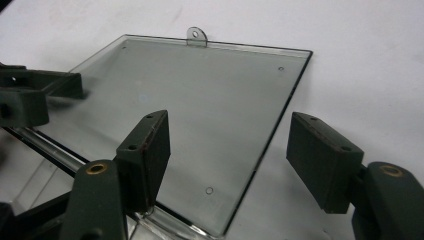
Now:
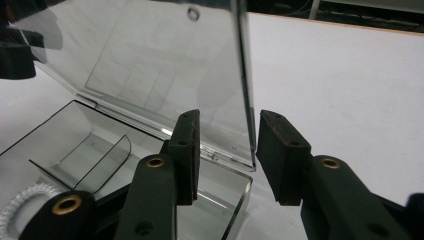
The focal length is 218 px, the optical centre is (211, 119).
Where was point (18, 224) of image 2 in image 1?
out of view
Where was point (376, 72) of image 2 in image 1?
out of view
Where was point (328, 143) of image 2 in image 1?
[384, 125]
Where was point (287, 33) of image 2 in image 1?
out of view
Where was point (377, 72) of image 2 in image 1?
out of view
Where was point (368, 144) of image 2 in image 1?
out of view
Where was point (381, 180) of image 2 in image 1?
out of view
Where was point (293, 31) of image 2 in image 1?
out of view
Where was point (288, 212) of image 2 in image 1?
out of view
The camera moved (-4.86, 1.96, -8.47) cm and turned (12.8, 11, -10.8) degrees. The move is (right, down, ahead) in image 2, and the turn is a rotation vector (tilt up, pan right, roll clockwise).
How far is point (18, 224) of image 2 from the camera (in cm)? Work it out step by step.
Match in image 1: out of view, so can't triangulate
Depth ≈ 17.4 cm
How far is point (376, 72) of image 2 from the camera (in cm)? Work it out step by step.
Match in image 1: out of view, so can't triangulate
Depth ≈ 26.1 cm
